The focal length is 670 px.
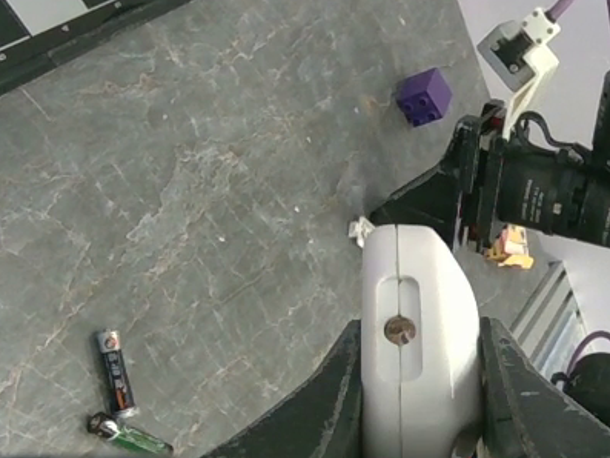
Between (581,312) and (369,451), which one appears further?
(581,312)

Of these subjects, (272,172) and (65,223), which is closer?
(65,223)

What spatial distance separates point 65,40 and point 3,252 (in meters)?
0.10

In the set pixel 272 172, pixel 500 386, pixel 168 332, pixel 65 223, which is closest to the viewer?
pixel 500 386

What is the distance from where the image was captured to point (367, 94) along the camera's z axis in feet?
1.83

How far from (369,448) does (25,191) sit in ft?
0.88

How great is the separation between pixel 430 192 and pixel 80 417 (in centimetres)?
26.7

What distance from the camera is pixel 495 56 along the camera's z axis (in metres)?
0.42

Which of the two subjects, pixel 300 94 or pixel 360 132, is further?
pixel 360 132

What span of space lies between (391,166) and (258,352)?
223 millimetres

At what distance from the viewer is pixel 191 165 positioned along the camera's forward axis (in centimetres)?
40.2

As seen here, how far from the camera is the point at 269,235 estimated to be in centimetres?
43.8

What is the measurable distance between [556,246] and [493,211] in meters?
0.42

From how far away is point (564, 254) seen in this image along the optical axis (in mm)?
817

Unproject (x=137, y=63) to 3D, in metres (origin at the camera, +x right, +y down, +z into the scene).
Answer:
(-0.089, -0.090, 0.390)

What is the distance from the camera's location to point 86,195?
1.151 ft

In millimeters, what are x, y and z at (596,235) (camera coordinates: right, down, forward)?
(194, 4, 416)

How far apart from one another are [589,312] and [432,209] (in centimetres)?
46.8

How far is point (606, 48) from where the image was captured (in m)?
0.70

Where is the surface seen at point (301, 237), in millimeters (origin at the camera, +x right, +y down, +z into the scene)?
(0, 6, 459)

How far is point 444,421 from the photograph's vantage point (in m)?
0.10

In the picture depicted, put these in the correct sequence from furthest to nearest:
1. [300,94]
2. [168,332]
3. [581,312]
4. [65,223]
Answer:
[581,312] → [300,94] → [168,332] → [65,223]

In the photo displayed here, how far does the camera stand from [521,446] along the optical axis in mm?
76
